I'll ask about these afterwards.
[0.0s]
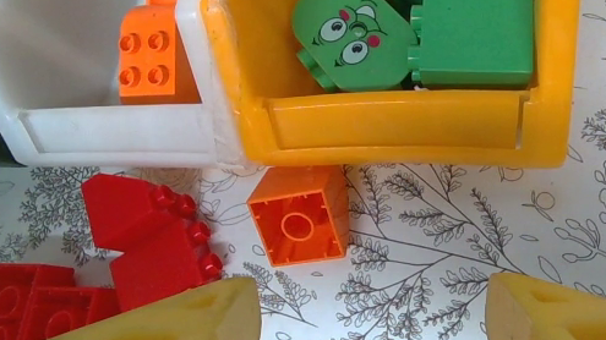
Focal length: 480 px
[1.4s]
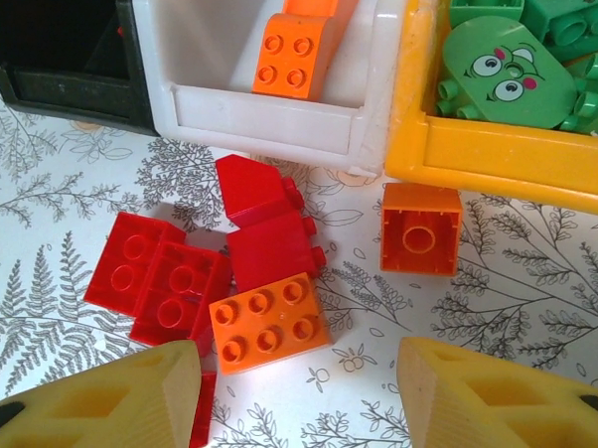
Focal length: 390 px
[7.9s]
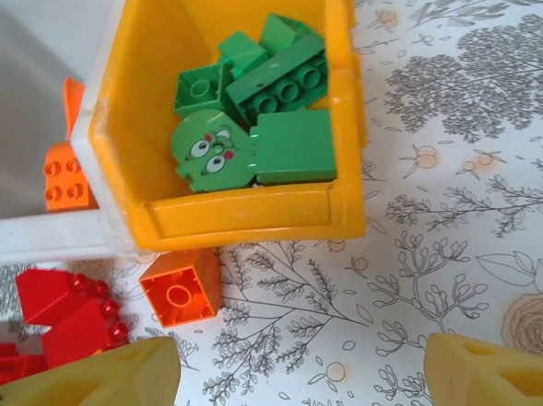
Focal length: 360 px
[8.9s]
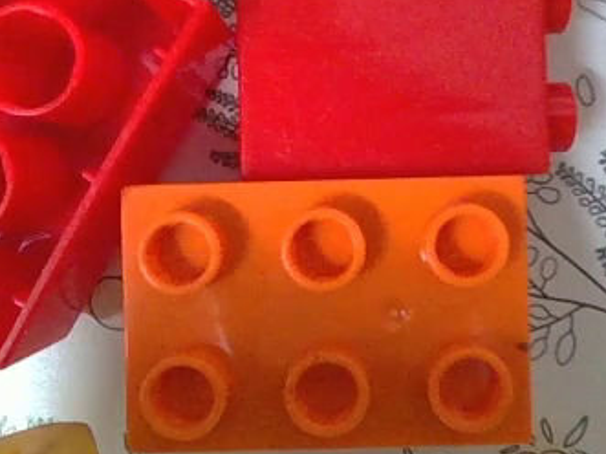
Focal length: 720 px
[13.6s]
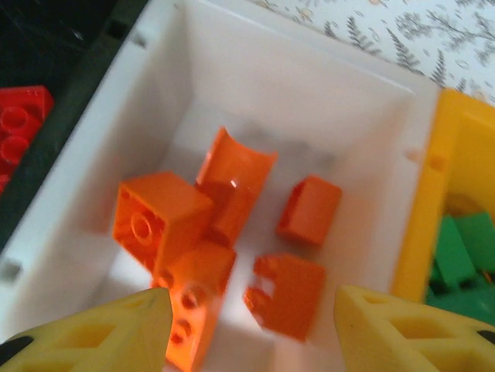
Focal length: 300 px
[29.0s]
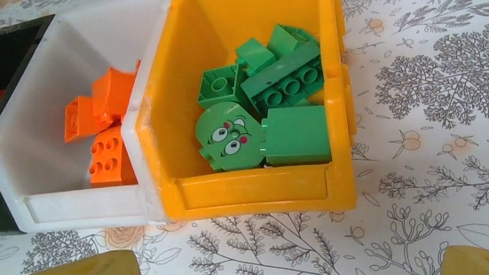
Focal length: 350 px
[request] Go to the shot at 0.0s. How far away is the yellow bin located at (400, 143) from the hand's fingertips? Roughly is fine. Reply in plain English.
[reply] About 3 inches.
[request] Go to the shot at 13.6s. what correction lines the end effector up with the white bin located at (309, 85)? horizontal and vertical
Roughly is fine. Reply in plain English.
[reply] The move is 1 inch right and 2 inches up.
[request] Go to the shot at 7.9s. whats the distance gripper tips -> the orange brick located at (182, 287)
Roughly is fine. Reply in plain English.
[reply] The fingertips are 4 inches from the orange brick located at (182, 287).
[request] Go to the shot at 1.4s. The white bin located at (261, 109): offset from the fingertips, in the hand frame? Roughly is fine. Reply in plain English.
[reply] 1 inch left, 1 inch up and 4 inches forward in the gripper frame.
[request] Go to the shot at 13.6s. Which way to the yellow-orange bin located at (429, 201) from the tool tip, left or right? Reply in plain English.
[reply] The yellow-orange bin located at (429, 201)? right.
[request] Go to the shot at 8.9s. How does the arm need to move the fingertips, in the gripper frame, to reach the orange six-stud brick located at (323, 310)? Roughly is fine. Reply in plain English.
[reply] Move 0 inches left, 1 inch up and 0 inches back.
